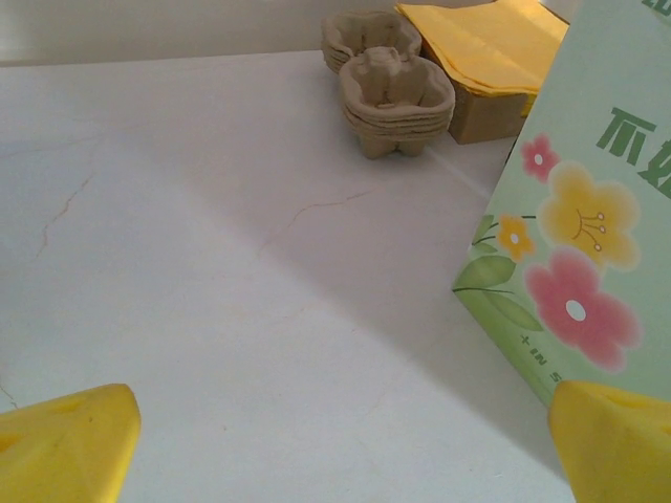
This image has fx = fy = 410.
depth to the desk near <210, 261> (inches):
13.4
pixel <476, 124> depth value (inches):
17.0
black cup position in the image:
no black cup in view
